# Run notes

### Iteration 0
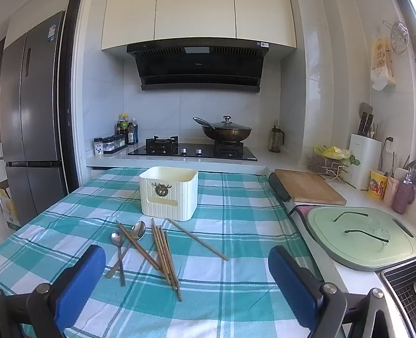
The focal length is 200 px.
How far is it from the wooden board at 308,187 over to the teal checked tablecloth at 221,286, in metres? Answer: 0.507 m
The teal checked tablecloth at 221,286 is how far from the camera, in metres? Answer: 0.338 m
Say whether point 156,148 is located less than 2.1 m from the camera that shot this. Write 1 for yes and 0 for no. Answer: 1

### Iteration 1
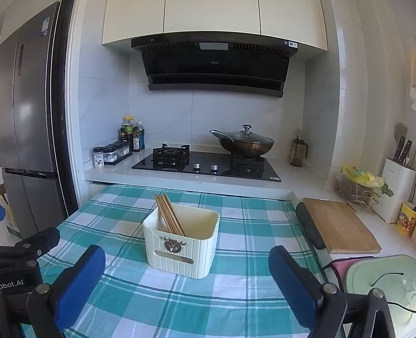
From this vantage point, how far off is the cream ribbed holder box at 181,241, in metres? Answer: 0.389 m
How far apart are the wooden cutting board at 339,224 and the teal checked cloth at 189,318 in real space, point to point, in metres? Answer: 0.526 m
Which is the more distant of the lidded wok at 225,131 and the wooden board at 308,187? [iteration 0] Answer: the lidded wok
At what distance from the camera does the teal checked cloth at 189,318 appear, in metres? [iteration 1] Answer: 0.310 m
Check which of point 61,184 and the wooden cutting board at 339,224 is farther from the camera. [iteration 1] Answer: point 61,184
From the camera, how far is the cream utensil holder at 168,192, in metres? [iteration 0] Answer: 0.544 m
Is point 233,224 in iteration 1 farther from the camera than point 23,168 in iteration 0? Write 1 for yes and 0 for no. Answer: 0
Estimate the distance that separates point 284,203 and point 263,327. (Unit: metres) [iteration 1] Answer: 0.584 m
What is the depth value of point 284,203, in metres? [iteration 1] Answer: 0.809 m
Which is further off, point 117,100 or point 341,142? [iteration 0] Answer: point 117,100
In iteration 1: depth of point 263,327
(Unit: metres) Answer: 0.293 m
